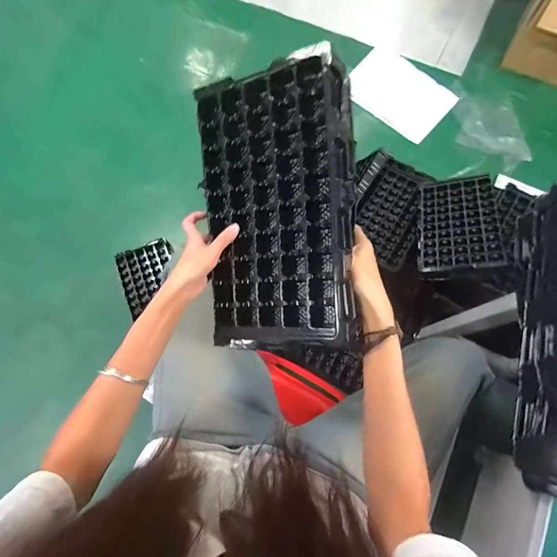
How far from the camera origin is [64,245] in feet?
5.021

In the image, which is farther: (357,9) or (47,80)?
(357,9)

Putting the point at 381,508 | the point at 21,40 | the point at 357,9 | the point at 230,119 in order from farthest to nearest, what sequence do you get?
the point at 357,9
the point at 21,40
the point at 230,119
the point at 381,508

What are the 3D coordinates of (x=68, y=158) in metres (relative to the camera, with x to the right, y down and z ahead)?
(-0.967, -0.554, 1.478)

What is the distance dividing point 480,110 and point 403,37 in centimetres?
53.1

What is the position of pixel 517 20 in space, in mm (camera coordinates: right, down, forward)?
(1085, -1171, 1456)

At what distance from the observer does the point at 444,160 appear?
57.10 inches

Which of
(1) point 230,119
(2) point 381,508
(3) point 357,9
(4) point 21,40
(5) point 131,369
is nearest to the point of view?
(2) point 381,508

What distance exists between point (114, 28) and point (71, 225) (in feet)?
2.934

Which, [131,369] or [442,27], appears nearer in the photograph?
[131,369]

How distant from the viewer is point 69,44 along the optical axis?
1342 millimetres

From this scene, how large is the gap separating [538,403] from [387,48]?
5.614ft

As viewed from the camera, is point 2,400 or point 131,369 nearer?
point 131,369

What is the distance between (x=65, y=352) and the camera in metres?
1.543

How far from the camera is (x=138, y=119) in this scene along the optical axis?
5.379 ft

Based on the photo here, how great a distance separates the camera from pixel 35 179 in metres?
1.381

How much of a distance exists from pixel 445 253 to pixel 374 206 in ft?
0.938

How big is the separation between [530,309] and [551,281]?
40 mm

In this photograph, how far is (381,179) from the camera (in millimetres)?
1102

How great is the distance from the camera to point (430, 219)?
38.75 inches

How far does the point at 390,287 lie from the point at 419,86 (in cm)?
106.2

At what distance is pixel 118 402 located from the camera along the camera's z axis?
0.379m

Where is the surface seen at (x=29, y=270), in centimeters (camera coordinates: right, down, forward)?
(-112.2, -3.5, 144.7)
